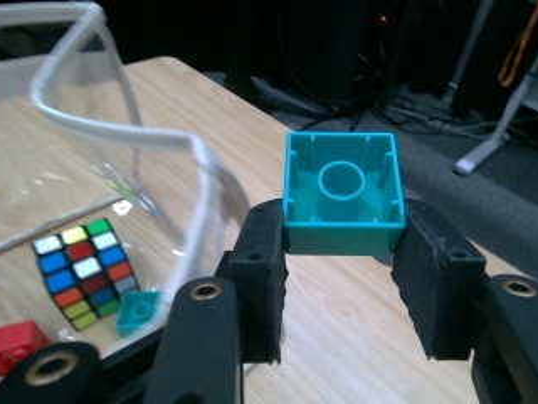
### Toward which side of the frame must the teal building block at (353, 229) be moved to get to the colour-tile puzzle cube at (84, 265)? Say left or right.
Left.

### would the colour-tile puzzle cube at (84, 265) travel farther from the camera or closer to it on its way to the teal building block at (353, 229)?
Closer.

